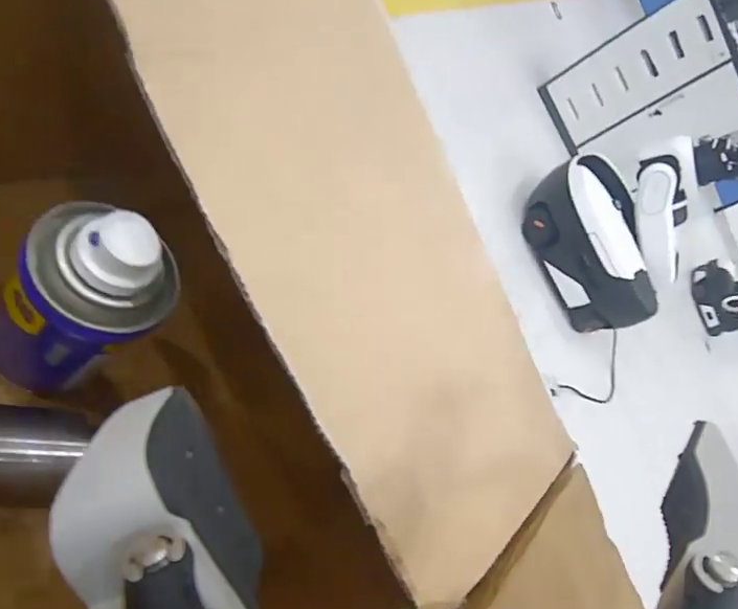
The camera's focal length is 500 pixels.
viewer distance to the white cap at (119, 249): 185 mm
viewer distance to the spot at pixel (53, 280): 182 mm
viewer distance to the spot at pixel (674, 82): 2291 mm
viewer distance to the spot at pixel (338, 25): 199 mm
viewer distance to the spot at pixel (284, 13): 183 mm
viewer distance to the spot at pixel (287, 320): 146 mm
